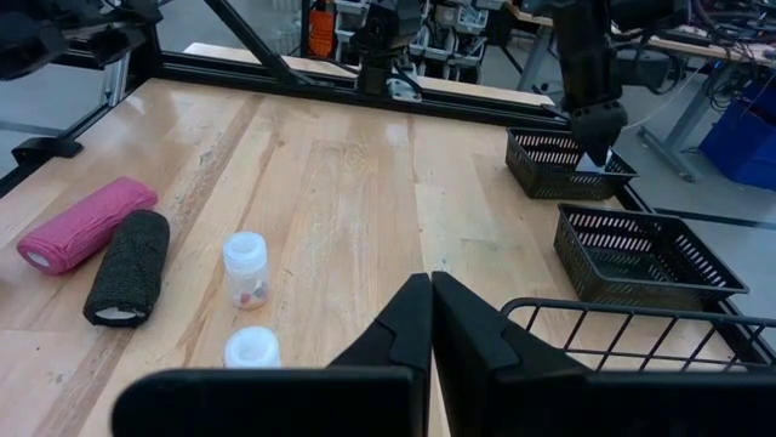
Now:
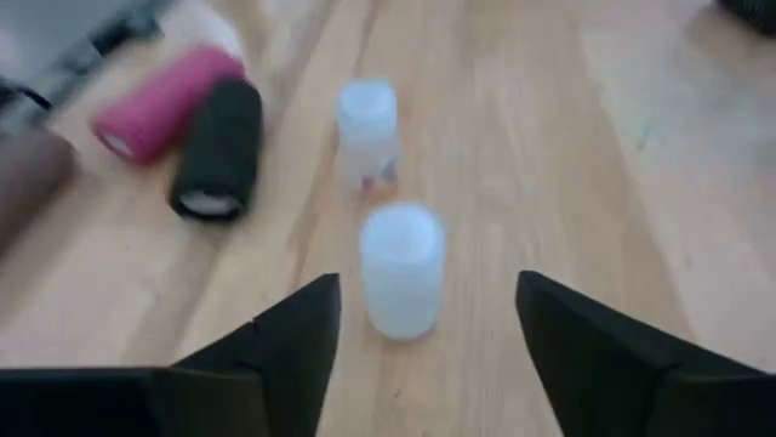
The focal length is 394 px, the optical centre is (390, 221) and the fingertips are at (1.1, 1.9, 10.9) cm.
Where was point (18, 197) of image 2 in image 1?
out of view
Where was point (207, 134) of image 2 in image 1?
[124, 261]
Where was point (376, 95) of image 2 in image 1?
[252, 243]
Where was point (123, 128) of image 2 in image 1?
[47, 250]
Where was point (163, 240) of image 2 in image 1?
[73, 343]
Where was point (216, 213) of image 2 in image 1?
[124, 322]
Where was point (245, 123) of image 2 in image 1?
[154, 250]
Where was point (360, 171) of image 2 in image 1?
[239, 291]
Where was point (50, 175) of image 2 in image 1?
out of view
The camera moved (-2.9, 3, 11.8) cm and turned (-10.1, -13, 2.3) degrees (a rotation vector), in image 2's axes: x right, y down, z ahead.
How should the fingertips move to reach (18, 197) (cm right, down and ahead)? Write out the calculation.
In image 1: out of view, so can't triangulate
Estimated depth ≈ 22.2 cm
Right of the camera ≈ -21.2 cm
Down from the camera ≈ -1.4 cm
From the fingertips = (right, down, depth) - fingertips = (-21.2, -1.4, 22.2) - (1.1, 1.9, 10.9) = (-22.3, -3.3, 11.3) cm
Between the fingers? no
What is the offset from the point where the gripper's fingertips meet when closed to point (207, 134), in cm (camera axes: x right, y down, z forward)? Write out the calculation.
In image 1: (124, 261)
Lens distortion: small
Without the rotation = (124, 261) rotated by (10.1, 13, -2.3) degrees = (240, 198)
Parallax in y = 198 - 134 = 64 px
Pixels from centre = 198 - 221 = -23 px
Depth = (focal length × move down - pixels from centre × move ahead) / parallax = (394 × 3 - (-23) × 11.8) / 64 = (1182 - (-271.4)) / 64 = 1453.4 / 64 = 22.7 cm
Right of the camera = (x - centre x) × depth / focal length = (207 - 390) × 22.7 / 394 = -10.5 cm
Down from the camera = (y - centre y) × depth / focal length = (134 - 221) × 22.7 / 394 = -5.0 cm
From the fingertips = (right, down, depth) - fingertips = (-10.5, -5.0, 22.7) - (1.1, 1.9, 10.9) = (-11.6, -6.9, 11.8) cm
Between the fingers? no
